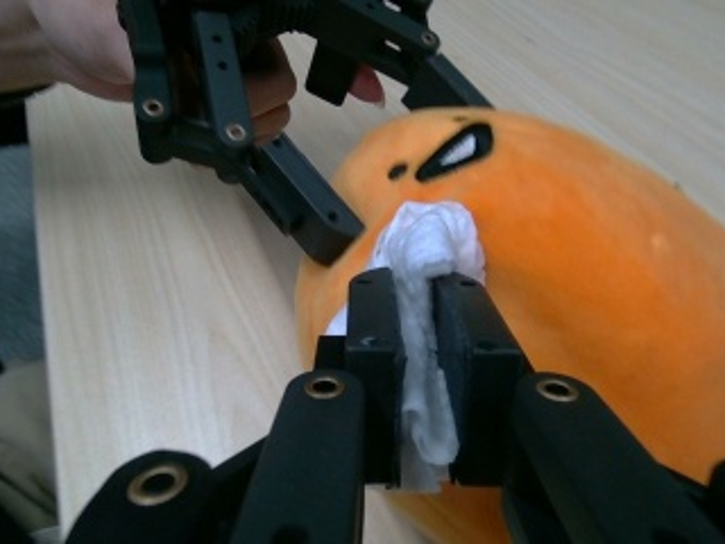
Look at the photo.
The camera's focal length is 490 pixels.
If you measured from the camera, would pixel column 483, row 302 or pixel column 175, row 298 be closer? Use a full sentence. Weighing pixel column 483, row 302 against pixel column 175, row 298 for camera distance, the nearer is pixel column 483, row 302.
Of the crumpled white tissue wipe at column 427, row 257 and pixel column 327, row 295, which lies nearer to the camera? Use a full sentence. The nearer to the camera, of the crumpled white tissue wipe at column 427, row 257 and pixel column 327, row 295, is the crumpled white tissue wipe at column 427, row 257.
Is pixel column 655, row 420 more than 5.2 cm from where the picture was taken? Write 1 for yes and 0 for no. 1
